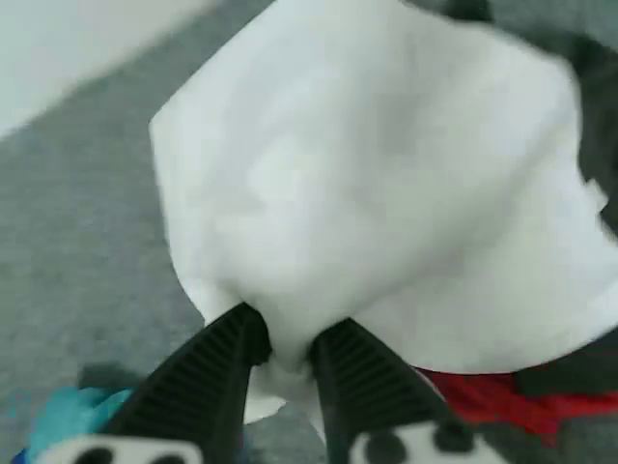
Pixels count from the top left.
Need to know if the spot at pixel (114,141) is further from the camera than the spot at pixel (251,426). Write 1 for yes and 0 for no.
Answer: 1
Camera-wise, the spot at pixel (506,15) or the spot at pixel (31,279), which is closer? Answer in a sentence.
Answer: Depth-wise, of the spot at pixel (506,15) and the spot at pixel (31,279), the nearer is the spot at pixel (506,15).
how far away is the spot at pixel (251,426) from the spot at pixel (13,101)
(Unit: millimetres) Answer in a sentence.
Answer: The vector from the spot at pixel (13,101) to the spot at pixel (251,426) has a length of 310 millimeters.
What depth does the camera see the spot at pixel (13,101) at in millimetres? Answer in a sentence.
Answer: The spot at pixel (13,101) appears at a camera distance of 346 millimeters.
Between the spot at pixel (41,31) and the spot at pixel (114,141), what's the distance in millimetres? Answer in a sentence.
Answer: The vector from the spot at pixel (41,31) to the spot at pixel (114,141) has a length of 88 millimeters.
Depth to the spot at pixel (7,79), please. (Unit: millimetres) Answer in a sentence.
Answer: The spot at pixel (7,79) has a depth from the camera of 327 millimeters.
